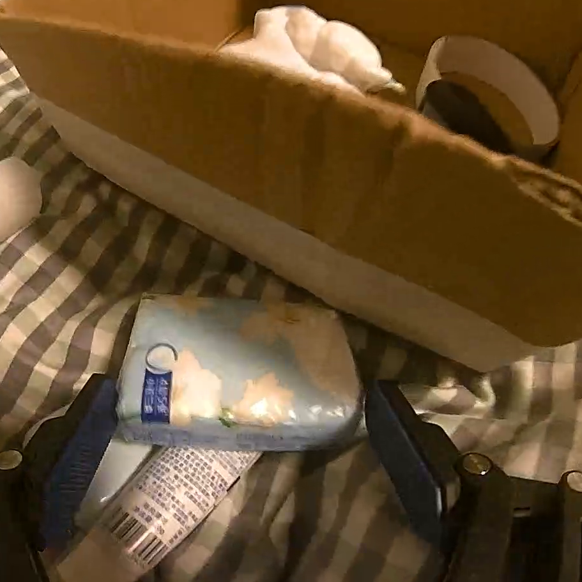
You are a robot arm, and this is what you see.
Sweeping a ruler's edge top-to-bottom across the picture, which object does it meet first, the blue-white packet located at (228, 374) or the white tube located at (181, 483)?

the blue-white packet

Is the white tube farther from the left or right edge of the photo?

right

